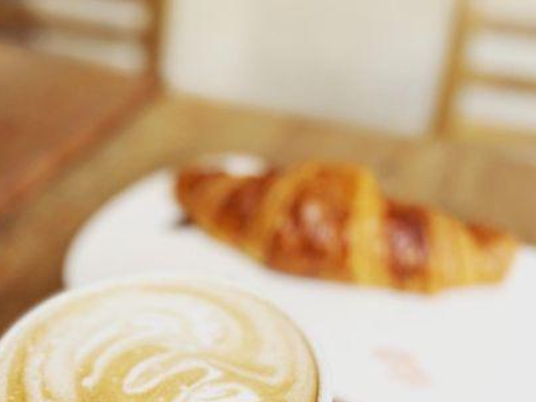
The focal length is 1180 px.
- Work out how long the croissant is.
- ~15 centimeters
